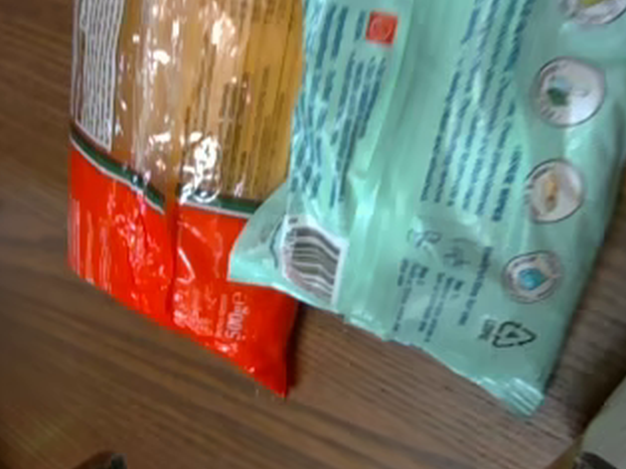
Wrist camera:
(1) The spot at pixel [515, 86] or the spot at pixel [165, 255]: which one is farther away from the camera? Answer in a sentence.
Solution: Of the spot at pixel [515, 86] and the spot at pixel [165, 255], the one sitting further away is the spot at pixel [165, 255].
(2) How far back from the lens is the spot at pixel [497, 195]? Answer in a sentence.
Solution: The depth of the spot at pixel [497, 195] is 125 mm.
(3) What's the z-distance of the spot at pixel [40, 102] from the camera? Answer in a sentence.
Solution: The z-distance from the camera to the spot at pixel [40, 102] is 251 mm.
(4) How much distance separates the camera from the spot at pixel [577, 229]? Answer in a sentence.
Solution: Along the camera's viewing axis, the spot at pixel [577, 229] is 125 mm out.
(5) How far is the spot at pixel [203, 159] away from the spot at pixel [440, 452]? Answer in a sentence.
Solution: The spot at pixel [203, 159] and the spot at pixel [440, 452] are 109 mm apart.
